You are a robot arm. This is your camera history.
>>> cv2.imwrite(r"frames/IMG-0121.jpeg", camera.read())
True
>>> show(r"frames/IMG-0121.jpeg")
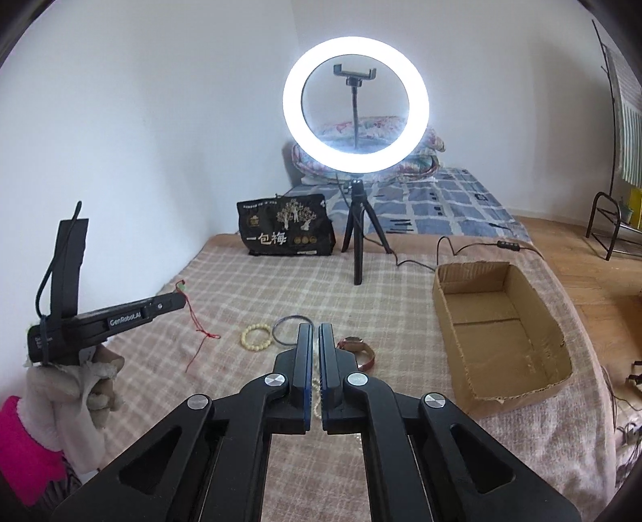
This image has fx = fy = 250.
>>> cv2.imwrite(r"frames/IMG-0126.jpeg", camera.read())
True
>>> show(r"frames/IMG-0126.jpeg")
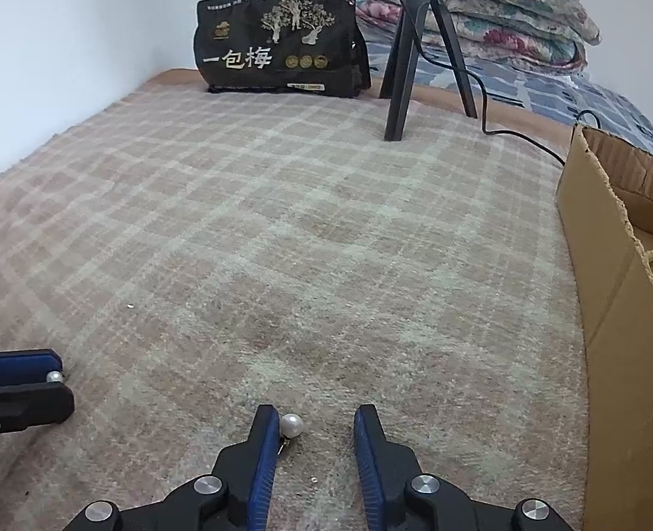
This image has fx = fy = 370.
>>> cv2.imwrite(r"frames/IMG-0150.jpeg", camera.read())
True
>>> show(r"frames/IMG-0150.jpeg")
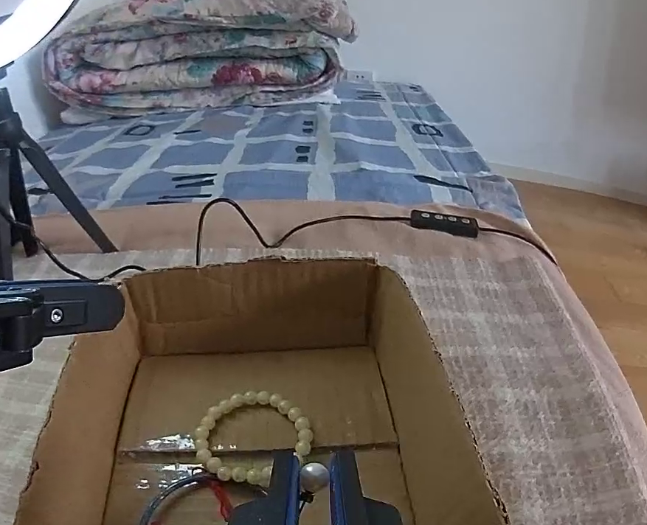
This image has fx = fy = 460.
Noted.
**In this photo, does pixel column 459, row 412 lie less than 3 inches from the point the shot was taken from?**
no

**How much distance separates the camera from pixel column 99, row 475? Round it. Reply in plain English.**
Maybe 7 inches.

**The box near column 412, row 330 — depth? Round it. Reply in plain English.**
Close to 9 inches.

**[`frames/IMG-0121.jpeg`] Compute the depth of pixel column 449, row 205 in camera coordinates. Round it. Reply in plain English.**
It's roughly 32 inches from the lens.

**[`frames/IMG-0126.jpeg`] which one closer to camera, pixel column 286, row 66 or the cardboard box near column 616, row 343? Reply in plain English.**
Should be the cardboard box near column 616, row 343.

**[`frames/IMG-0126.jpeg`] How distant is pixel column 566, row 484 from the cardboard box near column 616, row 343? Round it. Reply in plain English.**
The distance is about 2 inches.

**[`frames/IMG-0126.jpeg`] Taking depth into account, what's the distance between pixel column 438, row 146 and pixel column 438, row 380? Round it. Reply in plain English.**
About 9 inches.

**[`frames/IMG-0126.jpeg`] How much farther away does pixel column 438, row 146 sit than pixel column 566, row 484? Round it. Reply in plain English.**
That's about 8 inches.

